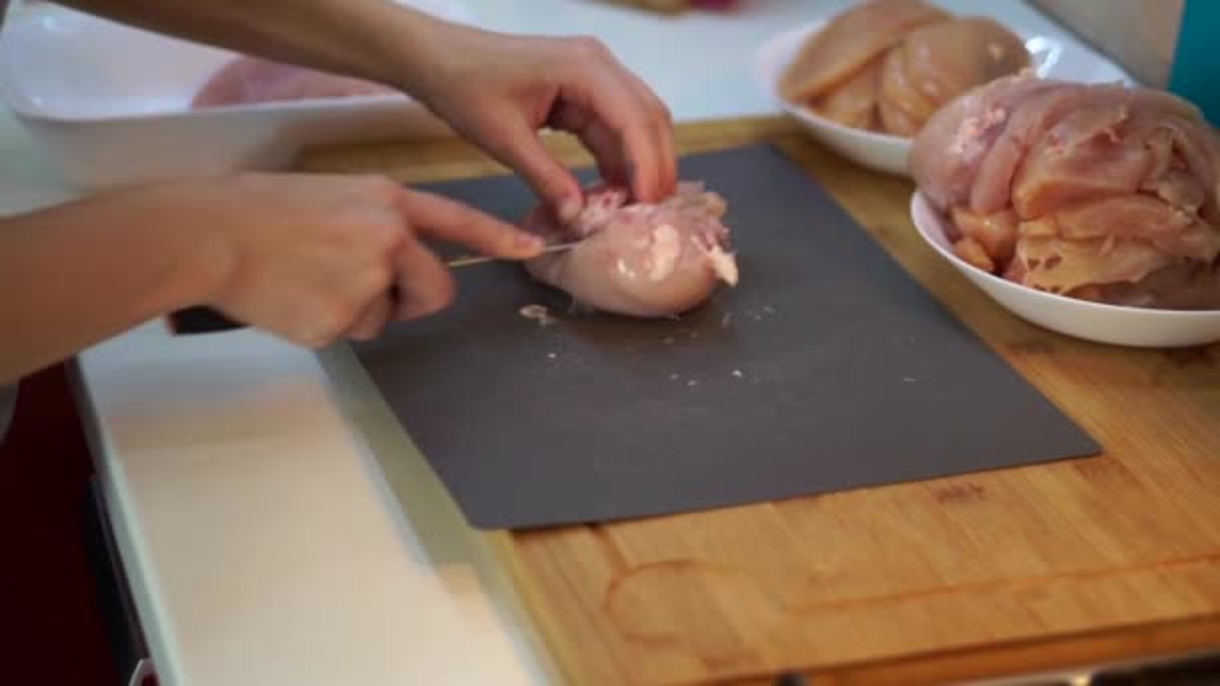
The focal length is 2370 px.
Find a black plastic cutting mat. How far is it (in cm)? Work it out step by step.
Pixel: (705, 374)
Endpoints: (380, 386), (1084, 434)
Span in the image = √((1084 − 380)² + (434 − 386)²) = 706 px
True span ≈ 31.9 cm
Distance = focal length × true span ÷ span in the image = 2370 × 31.9 ÷ 706 = 107.1 cm
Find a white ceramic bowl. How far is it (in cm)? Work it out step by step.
Pixel: (887, 143)
Endpoints: (779, 103), (1120, 71)
Span in the image = √((1120 − 779)² + (103 − 71)²) = 342 px
True span ≈ 19.4 cm
Distance = focal length × true span ÷ span in the image = 2370 × 19.4 ÷ 342 = 134.4 cm
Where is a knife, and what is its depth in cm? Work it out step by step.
Pixel: (221, 321)
Endpoints: (173, 325), (578, 241)
Span in the image = √((578 − 173)² + (325 − 241)²) = 414 px
True span ≈ 19.0 cm
Distance = focal length × true span ÷ span in the image = 2370 × 19.0 ÷ 414 = 108.8 cm
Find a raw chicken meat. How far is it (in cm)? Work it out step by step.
Pixel: (639, 251)
Endpoints: (526, 263), (729, 247)
Span in the image = √((729 − 526)² + (263 − 247)²) = 204 px
True span ≈ 9.6 cm
Distance = focal length × true span ÷ span in the image = 2370 × 9.6 ÷ 204 = 111.5 cm
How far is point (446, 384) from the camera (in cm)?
107.4
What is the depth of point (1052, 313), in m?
1.11
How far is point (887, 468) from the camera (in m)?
1.01
